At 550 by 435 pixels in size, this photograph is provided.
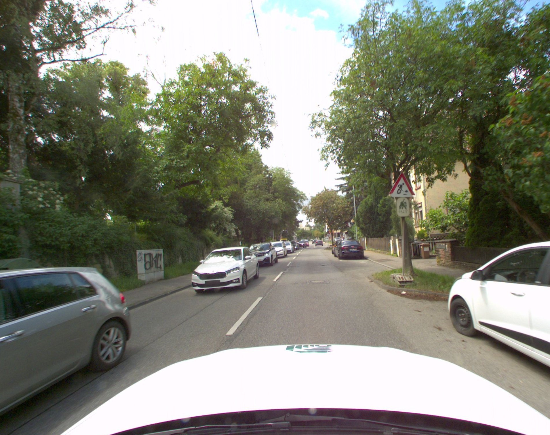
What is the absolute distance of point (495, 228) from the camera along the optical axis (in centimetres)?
925

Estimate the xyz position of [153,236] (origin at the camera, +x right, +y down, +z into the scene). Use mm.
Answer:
(-7292, 1236, 18020)

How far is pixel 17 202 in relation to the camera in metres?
8.89

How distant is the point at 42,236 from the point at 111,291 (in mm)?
7921

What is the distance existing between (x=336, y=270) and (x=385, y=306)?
7.52 meters

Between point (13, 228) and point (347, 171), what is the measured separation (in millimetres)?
10269

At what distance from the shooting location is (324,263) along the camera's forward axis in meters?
17.0

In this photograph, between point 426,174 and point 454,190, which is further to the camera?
point 454,190

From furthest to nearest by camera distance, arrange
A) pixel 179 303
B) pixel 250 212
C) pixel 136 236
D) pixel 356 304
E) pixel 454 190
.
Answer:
pixel 250 212
pixel 454 190
pixel 136 236
pixel 179 303
pixel 356 304

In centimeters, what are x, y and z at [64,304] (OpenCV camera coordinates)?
(-238, 100, 344)

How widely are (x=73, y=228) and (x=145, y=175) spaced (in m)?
3.40

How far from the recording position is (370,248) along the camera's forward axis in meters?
27.3

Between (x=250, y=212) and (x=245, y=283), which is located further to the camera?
(x=250, y=212)

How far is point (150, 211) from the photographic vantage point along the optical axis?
1409 cm

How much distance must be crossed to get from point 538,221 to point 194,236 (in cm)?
2313

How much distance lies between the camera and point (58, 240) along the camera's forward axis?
1022cm

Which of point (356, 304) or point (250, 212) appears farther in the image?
point (250, 212)

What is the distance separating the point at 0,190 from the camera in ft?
29.6

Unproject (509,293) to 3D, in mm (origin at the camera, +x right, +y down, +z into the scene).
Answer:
(2800, 890, 2975)

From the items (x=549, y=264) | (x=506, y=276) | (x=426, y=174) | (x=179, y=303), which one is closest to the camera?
(x=549, y=264)

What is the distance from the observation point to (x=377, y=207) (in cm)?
2786

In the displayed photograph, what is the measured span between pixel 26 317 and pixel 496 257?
5413 mm

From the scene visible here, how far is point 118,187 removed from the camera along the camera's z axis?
14.1m
